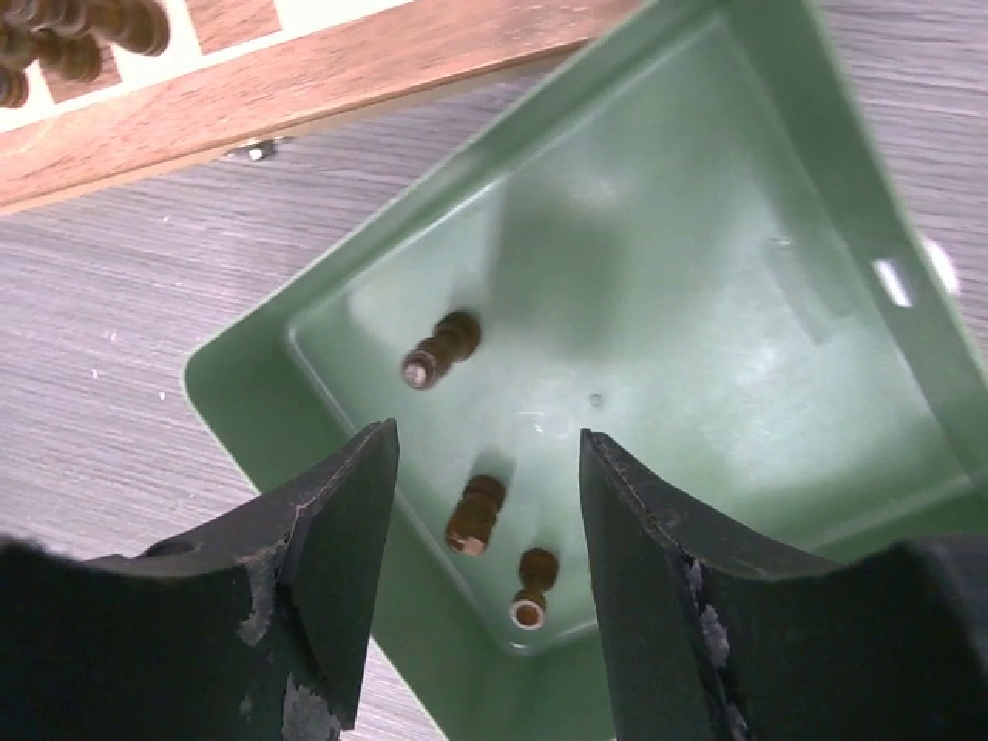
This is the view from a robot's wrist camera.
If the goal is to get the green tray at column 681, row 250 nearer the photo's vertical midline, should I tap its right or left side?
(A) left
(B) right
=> B
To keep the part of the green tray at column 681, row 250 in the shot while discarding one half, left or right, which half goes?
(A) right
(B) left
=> B
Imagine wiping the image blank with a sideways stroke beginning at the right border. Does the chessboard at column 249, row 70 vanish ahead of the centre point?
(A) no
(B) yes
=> A
